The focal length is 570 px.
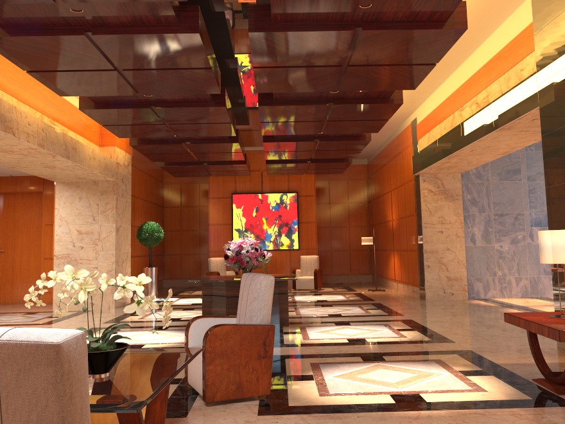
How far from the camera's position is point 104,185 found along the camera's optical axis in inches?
487

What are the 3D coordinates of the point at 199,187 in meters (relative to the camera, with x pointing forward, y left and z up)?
(19.32, 2.82, 0.84)

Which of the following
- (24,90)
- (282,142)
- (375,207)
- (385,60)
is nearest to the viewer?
(385,60)

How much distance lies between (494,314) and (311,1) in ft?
21.8

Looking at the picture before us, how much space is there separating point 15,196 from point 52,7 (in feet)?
33.2

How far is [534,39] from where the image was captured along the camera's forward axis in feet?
21.5

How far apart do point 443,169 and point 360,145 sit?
70.6 inches

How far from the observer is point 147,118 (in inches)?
354

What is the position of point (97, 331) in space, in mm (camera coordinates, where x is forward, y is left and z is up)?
(8725, 2794, -1798)

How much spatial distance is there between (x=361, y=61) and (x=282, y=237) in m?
10.8

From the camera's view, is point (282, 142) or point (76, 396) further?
point (282, 142)

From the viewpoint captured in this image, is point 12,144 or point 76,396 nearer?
point 76,396

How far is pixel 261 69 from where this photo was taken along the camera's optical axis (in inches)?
261

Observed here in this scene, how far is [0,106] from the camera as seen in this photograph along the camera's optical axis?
7203 mm

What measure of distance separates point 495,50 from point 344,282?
12.2 m

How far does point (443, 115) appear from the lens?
34.3 feet

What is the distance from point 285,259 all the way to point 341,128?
296 inches

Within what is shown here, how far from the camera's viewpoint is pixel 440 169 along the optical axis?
1175 centimetres

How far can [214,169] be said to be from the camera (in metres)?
14.8

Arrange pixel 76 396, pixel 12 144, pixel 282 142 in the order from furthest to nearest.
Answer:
1. pixel 282 142
2. pixel 12 144
3. pixel 76 396

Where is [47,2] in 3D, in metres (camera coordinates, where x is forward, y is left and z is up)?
(4.74, 1.98, 1.77)

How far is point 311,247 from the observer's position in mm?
17024
